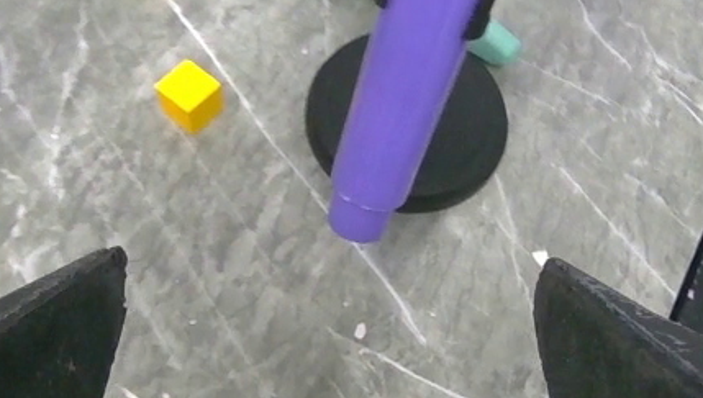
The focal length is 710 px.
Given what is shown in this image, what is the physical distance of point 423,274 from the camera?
37.0cm

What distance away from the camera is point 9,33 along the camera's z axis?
16.04 inches

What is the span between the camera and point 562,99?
42.8 cm

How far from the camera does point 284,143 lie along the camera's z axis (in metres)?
0.40

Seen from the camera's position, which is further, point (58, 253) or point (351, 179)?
point (58, 253)

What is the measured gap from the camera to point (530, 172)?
0.40m

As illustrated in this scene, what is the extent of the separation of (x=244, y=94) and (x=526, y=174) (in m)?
0.17

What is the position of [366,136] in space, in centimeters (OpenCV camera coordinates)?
(0.5, -2.3, 25.7)

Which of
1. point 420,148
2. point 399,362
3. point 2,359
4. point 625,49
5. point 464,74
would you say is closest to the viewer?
point 2,359

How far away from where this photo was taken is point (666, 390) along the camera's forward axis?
8.7 cm

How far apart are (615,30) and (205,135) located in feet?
0.89

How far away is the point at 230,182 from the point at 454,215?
0.402ft

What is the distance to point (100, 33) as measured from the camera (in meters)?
0.41

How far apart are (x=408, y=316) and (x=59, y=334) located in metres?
0.26

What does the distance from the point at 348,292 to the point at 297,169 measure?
0.245 ft

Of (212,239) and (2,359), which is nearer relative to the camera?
(2,359)

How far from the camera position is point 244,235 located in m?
0.37

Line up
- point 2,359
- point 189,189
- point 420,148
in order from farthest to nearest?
point 189,189 > point 420,148 > point 2,359

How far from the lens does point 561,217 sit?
393 millimetres

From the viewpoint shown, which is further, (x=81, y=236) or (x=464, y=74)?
(x=464, y=74)

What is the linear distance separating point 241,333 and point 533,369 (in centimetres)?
14.6

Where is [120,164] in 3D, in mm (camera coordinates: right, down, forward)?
(-123, -19, 378)

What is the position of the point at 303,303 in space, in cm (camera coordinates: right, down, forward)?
(-2.4, 5.2, 35.6)
